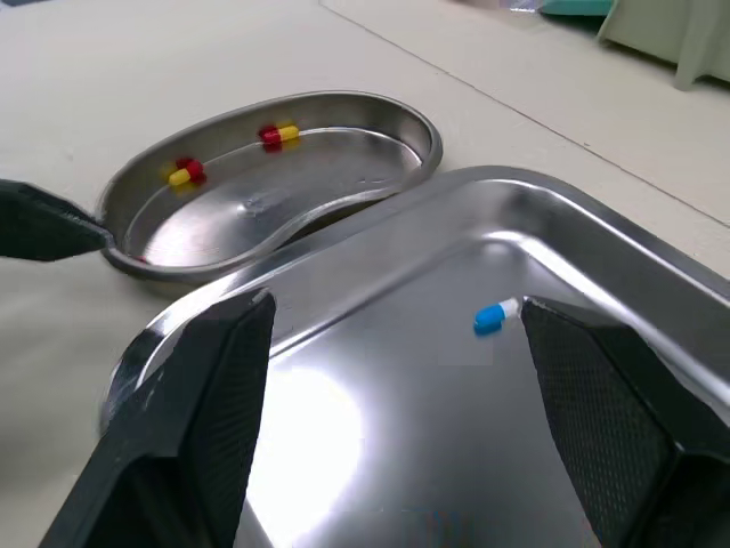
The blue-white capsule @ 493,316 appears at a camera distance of 19 centimetres.
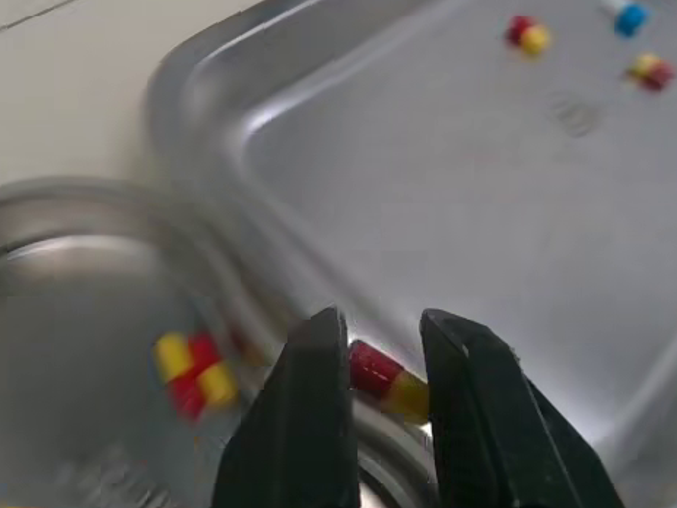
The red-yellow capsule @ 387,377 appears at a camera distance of 10 centimetres.
